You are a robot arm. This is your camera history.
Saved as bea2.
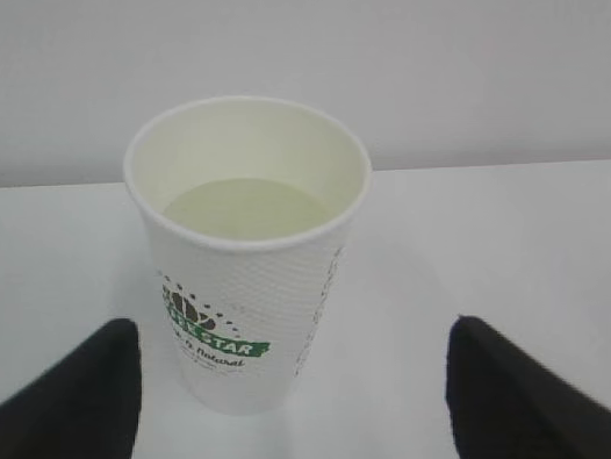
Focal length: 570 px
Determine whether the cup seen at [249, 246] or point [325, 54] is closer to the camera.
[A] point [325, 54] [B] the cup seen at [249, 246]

B

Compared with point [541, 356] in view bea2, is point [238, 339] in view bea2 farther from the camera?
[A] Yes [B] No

B

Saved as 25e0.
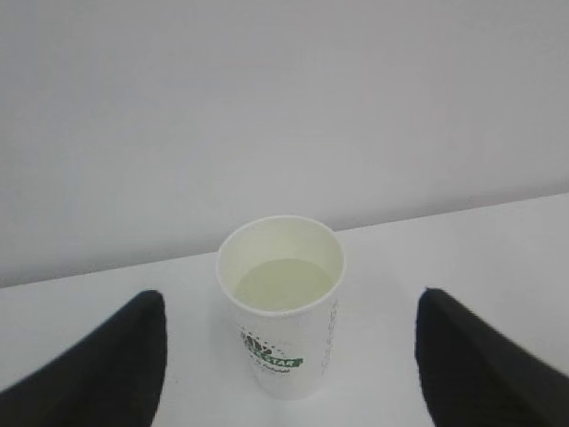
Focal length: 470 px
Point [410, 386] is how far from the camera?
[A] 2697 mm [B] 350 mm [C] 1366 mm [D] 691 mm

B

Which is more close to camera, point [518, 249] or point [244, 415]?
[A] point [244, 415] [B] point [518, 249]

A

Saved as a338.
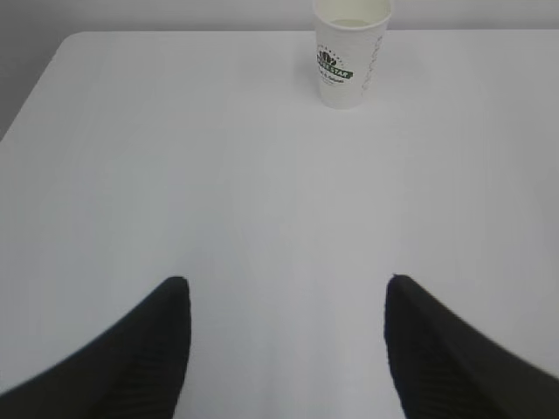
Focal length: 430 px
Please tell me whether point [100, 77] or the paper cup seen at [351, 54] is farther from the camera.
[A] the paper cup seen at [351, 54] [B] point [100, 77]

B

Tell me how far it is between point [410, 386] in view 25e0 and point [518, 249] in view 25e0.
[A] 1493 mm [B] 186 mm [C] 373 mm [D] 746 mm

B

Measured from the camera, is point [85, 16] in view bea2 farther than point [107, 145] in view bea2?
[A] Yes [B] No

B

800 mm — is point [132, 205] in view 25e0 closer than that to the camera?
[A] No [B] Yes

B

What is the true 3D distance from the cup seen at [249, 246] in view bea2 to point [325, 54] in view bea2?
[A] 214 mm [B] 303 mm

A

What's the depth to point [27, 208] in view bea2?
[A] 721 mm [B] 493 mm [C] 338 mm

C

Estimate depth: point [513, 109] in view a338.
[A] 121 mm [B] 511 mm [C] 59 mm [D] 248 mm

B

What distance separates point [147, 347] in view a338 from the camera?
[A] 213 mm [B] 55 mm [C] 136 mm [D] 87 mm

D

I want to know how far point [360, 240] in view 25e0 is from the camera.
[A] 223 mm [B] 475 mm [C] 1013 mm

B

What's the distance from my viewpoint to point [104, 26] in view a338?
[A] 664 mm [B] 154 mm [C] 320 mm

A

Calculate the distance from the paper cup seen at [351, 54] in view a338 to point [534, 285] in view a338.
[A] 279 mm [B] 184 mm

A

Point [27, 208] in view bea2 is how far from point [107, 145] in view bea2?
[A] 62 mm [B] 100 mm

A

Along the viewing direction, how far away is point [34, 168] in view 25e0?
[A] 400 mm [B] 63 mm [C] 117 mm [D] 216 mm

A

